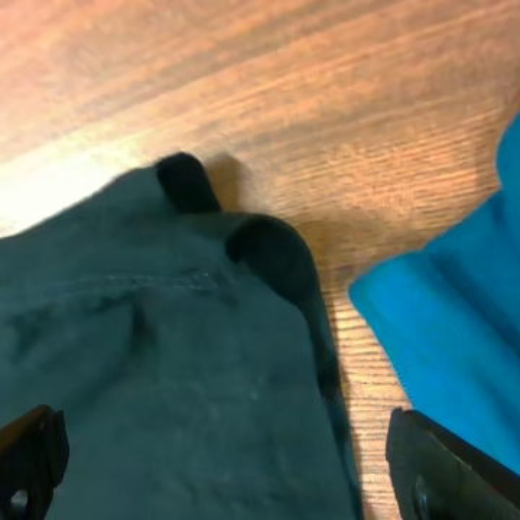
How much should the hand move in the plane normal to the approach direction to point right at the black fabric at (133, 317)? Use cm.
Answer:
Left 4.5 centimeters, down 4.7 centimeters.
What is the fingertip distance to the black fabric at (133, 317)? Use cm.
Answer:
13.7 centimeters.
